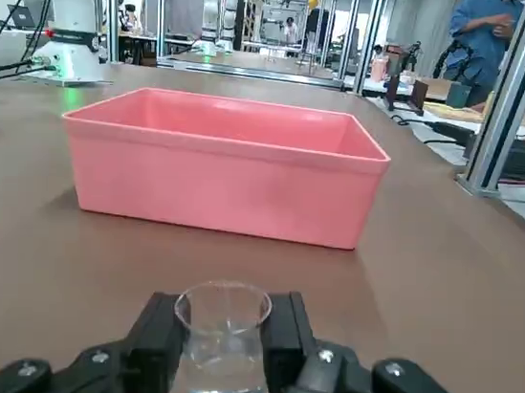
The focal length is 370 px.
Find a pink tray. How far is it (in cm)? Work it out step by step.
Pixel: (162, 155)
Edge pixels: (68, 140), (377, 186)
Size in the image = √((377 − 68)² + (186 − 140)²) = 312 px
Physical size ≈ 29.9 cm
Depth = focal length × physical size ÷ size in the image = 370 × 29.9 ÷ 312 = 35.5 cm
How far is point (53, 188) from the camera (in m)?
0.437
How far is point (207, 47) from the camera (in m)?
2.851
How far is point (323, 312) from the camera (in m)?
0.291
